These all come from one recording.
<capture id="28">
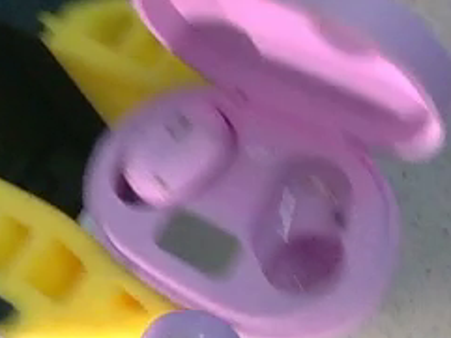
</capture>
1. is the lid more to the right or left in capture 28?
right
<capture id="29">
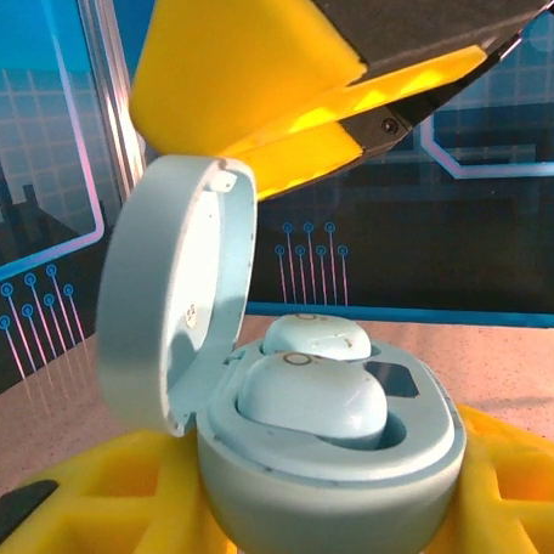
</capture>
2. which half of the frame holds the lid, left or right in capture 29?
left
